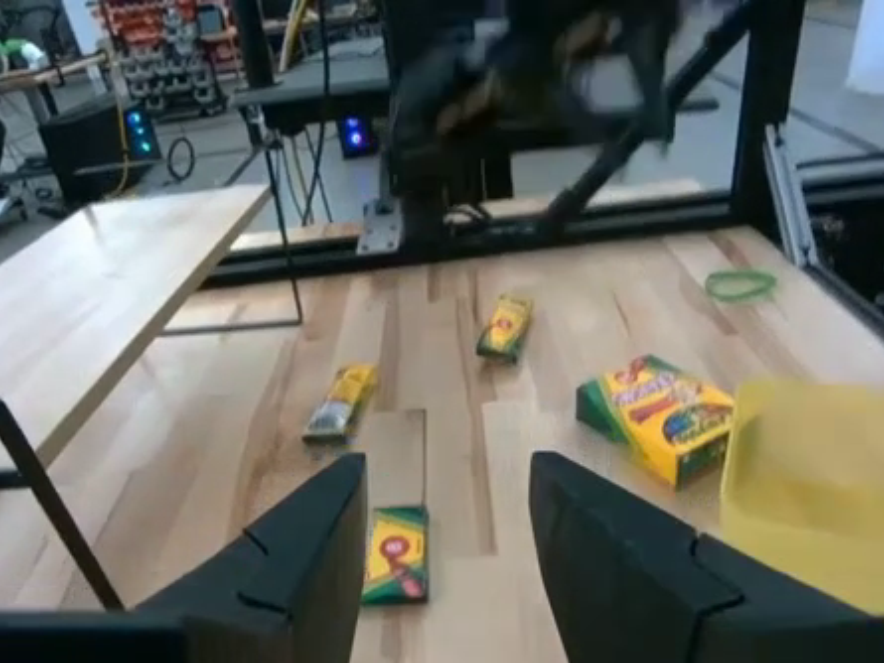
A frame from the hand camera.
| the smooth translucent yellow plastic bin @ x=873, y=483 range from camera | 15.0in |
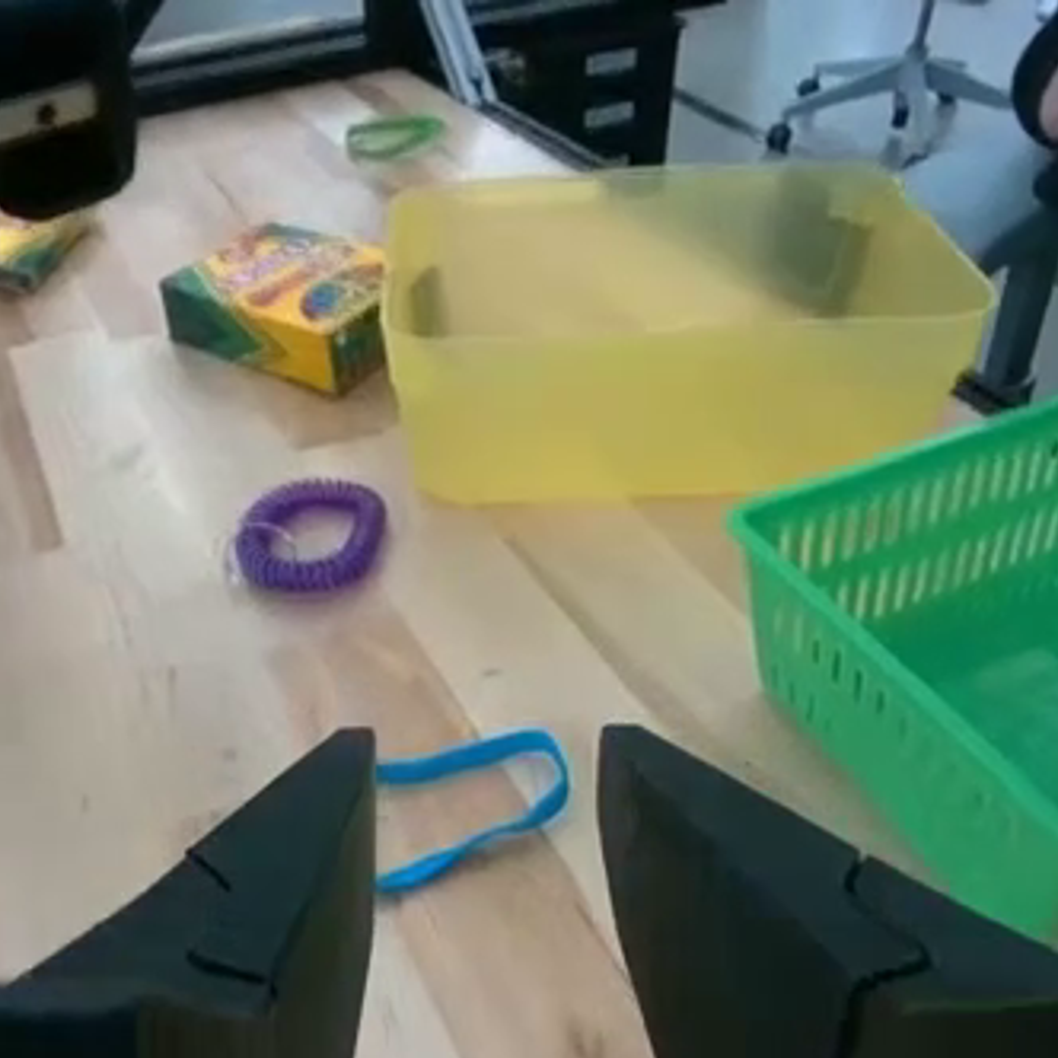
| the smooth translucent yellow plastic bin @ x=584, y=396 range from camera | 12.5in |
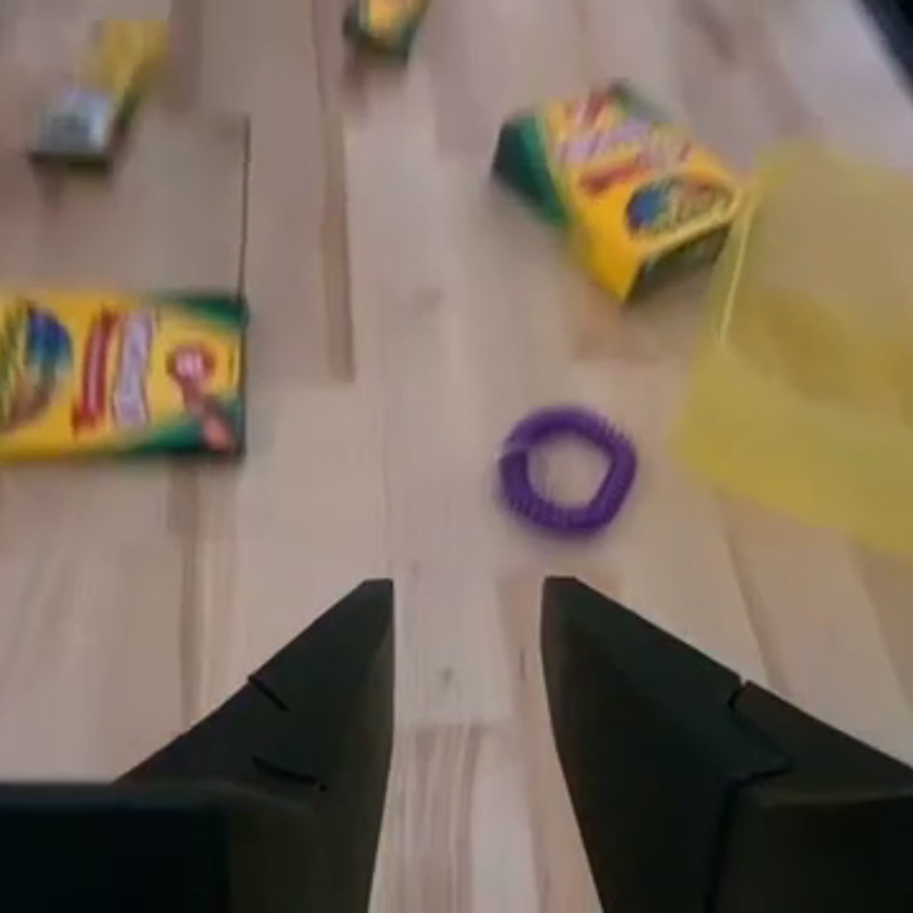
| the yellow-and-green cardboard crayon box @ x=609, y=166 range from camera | 14.1in |
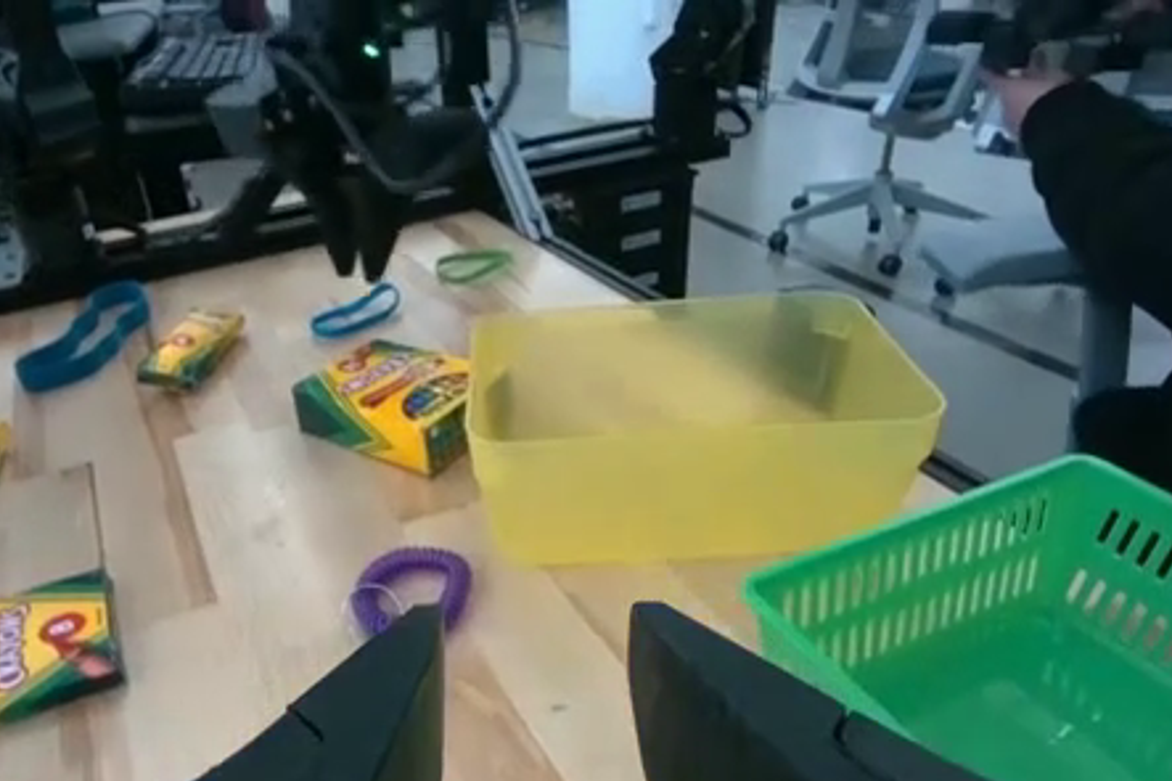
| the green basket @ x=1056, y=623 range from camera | 12.4in |
